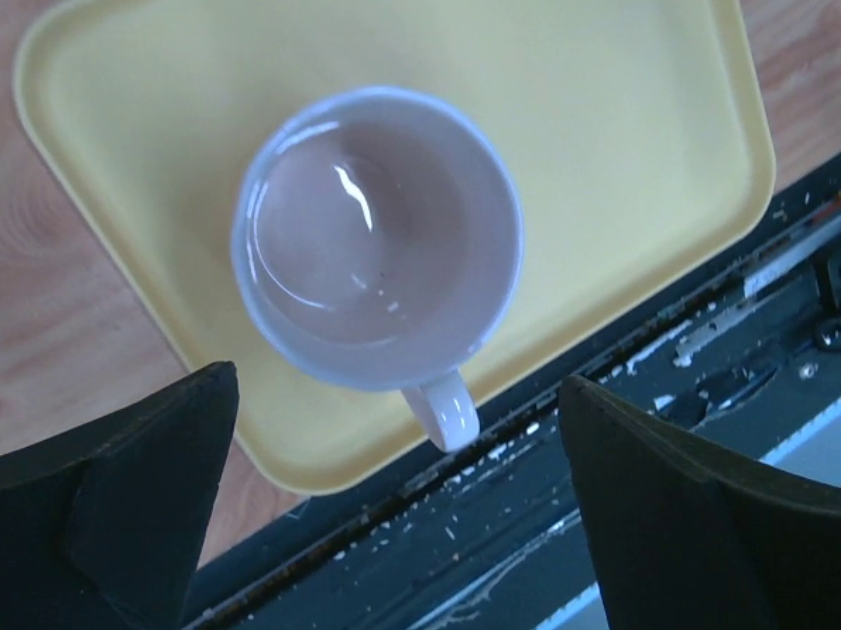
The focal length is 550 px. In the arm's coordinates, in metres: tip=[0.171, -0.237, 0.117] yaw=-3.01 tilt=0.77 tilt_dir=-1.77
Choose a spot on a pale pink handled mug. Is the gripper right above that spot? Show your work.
Pale pink handled mug: pixel (377, 237)
Where the gripper would land: (358, 344)
Offset right in the image ≈ 0.020 m
Offset up in the image ≈ 0.036 m
Image right, in the arm's axes = (cos(yaw), sin(yaw)) = (cos(-3.01), sin(-3.01)) = (-0.991, -0.131)
Image up, in the arm's axes = (-sin(yaw), cos(yaw)) = (0.131, -0.991)
Move = offset right × image right + offset up × image up = 0.020 × (-0.991, -0.131) + 0.036 × (0.131, -0.991) = (-0.015, -0.038) m
Target = tip + move = (0.171, -0.237) + (-0.015, -0.038) = (0.156, -0.275) m
Distance to move = √((-0.015)² + (-0.038)²) = 0.041 m
Lined up (within 0.02 m)? 0.041 ≥ 0.02, so no
